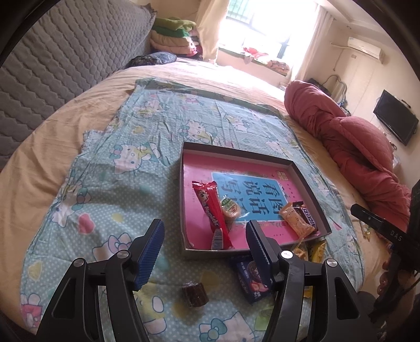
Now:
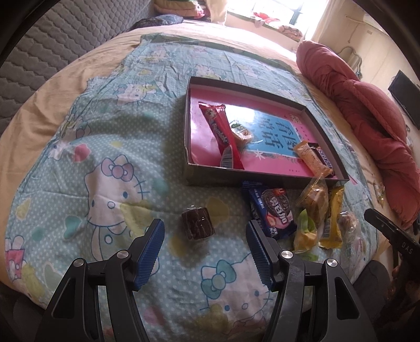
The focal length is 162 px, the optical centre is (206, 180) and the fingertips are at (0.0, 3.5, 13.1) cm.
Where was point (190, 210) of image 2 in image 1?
[189, 286]
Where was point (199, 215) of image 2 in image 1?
[196, 290]
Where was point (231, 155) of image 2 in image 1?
[221, 236]
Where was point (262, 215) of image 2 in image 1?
[247, 283]
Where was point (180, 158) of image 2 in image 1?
[177, 234]
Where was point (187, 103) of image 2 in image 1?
[181, 176]
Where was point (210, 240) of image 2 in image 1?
[205, 304]
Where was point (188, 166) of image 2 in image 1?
[185, 250]
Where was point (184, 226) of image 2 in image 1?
[184, 296]
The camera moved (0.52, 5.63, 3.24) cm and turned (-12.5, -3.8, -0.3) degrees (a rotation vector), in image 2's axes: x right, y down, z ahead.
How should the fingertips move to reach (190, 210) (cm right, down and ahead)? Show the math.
Same point in image 1: (189, 286)
Lens distortion: too large to triangulate
Depth by eye ≈ 14.7 cm
Right of the camera = (x − centre x) × depth / focal length = (190 − 206) × 14.7 / 162 = -1.5 cm
Down from the camera = (y − centre y) × depth / focal length = (210 − 180) × 14.7 / 162 = 2.7 cm
From the fingertips = (right, down, depth) − fingertips = (-1.5, 2.7, 14.7) − (0.0, 3.5, 13.1) = (-1.5, -0.8, 1.6) cm
If I closed now, would that point be between the fingertips? no
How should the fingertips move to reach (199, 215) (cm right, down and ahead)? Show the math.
Same point in image 1: (196, 290)
Lens distortion: too large to triangulate
Depth by eye ≈ 14.5 cm
Right of the camera = (x − centre x) × depth / focal length = (199 − 206) × 14.5 / 162 = -0.6 cm
Down from the camera = (y − centre y) × depth / focal length = (215 − 180) × 14.5 / 162 = 3.1 cm
From the fingertips = (right, down, depth) − fingertips = (-0.6, 3.1, 14.5) − (0.0, 3.5, 13.1) = (-0.6, -0.4, 1.4) cm
If I closed now, would that point be between the fingertips? maybe
